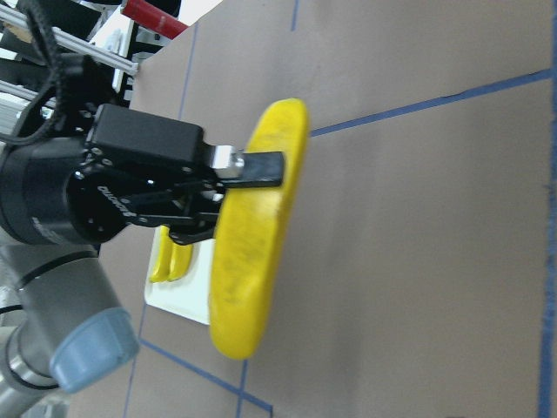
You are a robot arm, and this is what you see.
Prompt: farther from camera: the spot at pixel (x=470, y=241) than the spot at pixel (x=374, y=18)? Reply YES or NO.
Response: NO

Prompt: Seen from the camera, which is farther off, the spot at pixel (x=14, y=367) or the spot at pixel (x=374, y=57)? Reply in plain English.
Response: Of the spot at pixel (x=14, y=367) and the spot at pixel (x=374, y=57), the one with the larger depth is the spot at pixel (x=374, y=57).

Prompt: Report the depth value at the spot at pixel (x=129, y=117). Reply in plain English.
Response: The scene depth at the spot at pixel (x=129, y=117) is 224mm.

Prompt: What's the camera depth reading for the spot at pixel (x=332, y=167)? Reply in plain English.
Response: The camera sees the spot at pixel (x=332, y=167) at a depth of 563mm.

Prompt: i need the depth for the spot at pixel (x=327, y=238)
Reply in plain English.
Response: The depth of the spot at pixel (x=327, y=238) is 543mm.

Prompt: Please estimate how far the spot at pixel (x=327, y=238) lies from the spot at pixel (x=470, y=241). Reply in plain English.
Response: The vector from the spot at pixel (x=327, y=238) to the spot at pixel (x=470, y=241) has a length of 191mm.

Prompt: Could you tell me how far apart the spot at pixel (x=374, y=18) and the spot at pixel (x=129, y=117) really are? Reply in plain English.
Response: Measured in 3D, the distance from the spot at pixel (x=374, y=18) to the spot at pixel (x=129, y=117) is 453mm.

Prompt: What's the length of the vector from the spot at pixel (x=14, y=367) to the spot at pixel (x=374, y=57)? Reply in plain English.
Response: The real-world distance between the spot at pixel (x=14, y=367) and the spot at pixel (x=374, y=57) is approximately 524mm.

